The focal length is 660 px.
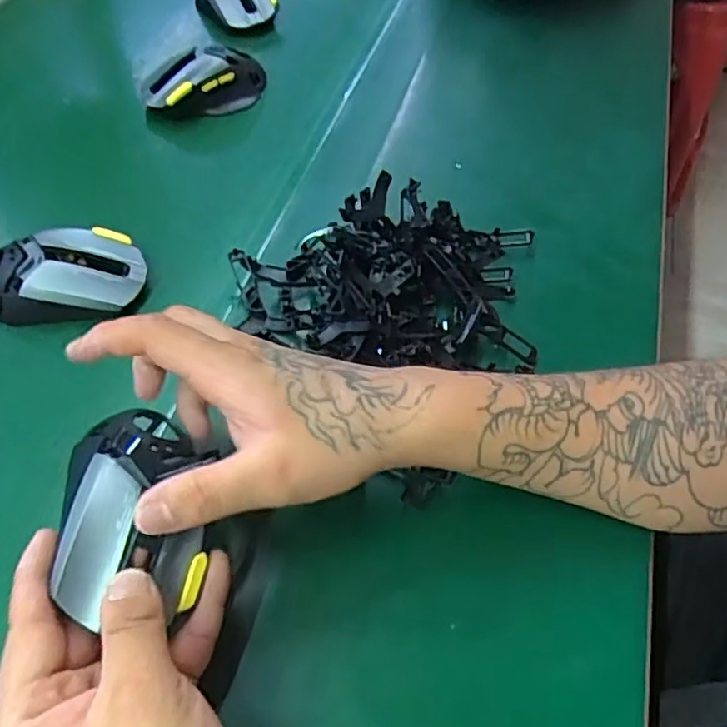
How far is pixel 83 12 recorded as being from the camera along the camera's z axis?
0.80 m

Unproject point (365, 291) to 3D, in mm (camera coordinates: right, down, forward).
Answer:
(1, -47, 436)

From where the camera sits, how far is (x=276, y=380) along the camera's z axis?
12.08 inches

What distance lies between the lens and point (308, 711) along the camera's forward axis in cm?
32.2

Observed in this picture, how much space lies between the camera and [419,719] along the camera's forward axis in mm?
324

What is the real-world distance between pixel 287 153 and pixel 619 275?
30.0cm

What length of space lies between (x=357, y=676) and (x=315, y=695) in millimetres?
23

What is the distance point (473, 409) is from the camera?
1.081 feet

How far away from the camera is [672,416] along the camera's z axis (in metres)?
0.35

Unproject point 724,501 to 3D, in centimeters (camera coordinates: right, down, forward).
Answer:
(19.6, 7.5, 35.5)

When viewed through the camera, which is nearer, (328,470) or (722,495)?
(328,470)

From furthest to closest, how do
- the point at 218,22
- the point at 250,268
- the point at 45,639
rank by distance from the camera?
the point at 218,22 → the point at 250,268 → the point at 45,639

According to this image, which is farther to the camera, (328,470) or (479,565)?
(479,565)

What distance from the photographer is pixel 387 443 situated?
1.032 ft

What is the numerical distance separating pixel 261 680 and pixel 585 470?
19.6cm

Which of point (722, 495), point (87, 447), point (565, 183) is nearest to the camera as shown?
point (87, 447)

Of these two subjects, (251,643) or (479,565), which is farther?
(479,565)

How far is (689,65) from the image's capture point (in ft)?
4.17

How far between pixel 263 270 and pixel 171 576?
241 mm

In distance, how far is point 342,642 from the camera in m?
0.34

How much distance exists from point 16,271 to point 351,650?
0.32 m

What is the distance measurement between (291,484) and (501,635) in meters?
0.15

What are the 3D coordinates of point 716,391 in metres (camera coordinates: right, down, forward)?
(0.193, 0.016, 0.358)
